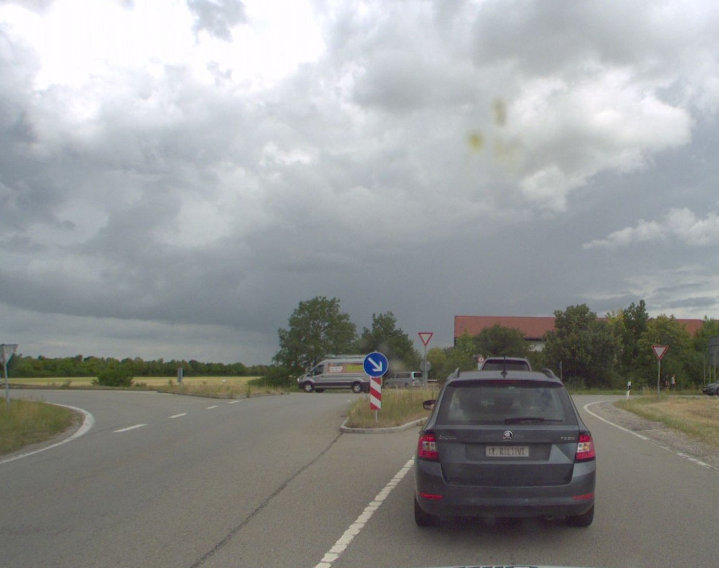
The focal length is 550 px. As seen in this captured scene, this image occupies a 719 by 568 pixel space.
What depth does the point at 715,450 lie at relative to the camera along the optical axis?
8808 mm

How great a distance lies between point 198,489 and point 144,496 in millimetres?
563

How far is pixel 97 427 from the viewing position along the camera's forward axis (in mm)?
15562

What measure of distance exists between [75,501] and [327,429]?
679 cm

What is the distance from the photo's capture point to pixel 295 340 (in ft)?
169

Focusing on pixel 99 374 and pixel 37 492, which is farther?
pixel 99 374

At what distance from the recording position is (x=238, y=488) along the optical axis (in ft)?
23.0

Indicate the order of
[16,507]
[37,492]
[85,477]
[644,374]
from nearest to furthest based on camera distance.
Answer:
[16,507]
[37,492]
[85,477]
[644,374]

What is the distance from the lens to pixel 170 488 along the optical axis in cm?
725

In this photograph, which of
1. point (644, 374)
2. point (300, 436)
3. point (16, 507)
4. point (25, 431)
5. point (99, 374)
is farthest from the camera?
point (99, 374)

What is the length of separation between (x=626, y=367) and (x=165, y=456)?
52790mm

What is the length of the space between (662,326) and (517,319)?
96.2 feet

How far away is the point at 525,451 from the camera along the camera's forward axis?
168 inches

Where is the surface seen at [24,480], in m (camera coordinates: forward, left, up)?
(8.42, 4.38, -2.68)

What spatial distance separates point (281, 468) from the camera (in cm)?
834

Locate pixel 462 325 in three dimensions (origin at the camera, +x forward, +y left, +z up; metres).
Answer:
(73.27, -14.09, -5.40)

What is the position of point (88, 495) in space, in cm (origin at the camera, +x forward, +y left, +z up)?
(716, 309, -251)

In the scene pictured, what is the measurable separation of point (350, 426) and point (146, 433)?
15.3 ft

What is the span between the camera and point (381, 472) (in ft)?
24.7

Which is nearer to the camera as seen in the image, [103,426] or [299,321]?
[103,426]

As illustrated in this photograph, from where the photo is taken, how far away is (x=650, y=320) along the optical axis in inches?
2129

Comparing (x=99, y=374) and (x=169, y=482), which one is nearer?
(x=169, y=482)

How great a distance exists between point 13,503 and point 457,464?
5.40 meters
